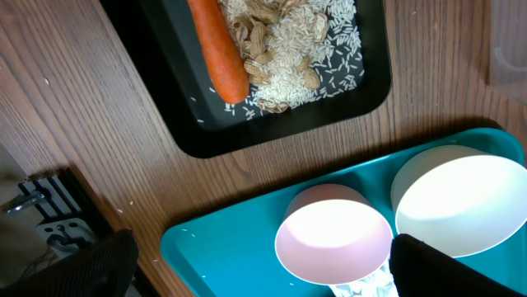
> If the black tray at (160, 44) were slid sideways to the nearer side edge of the photo, which edge would it reach, right or left?
left
> Would nudging the camera leftward bring the black tray at (160, 44) closer to the middle of the view?
yes
